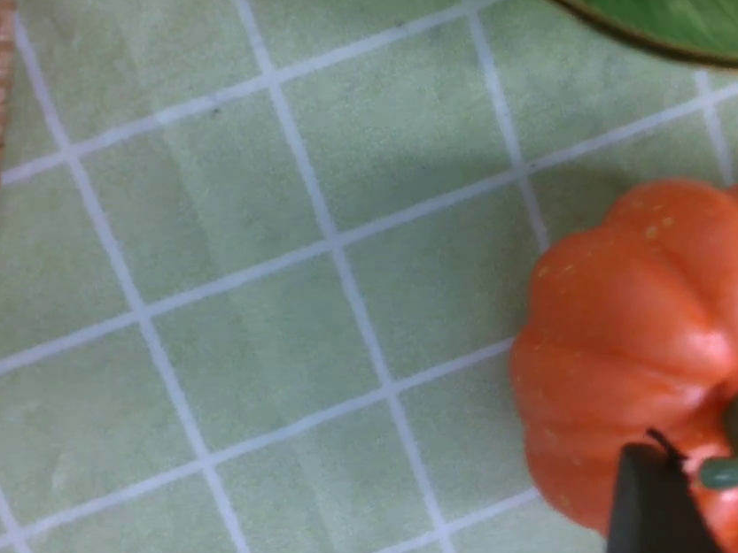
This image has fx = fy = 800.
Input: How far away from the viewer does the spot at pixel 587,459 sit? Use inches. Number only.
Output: 5.8
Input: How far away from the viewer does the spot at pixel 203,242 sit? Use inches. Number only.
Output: 7.4
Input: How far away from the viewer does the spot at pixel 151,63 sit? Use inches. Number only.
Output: 7.2
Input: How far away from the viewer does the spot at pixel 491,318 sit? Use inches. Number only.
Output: 7.7
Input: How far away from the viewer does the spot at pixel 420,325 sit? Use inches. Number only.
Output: 7.7
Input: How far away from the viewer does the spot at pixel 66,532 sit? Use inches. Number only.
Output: 7.6
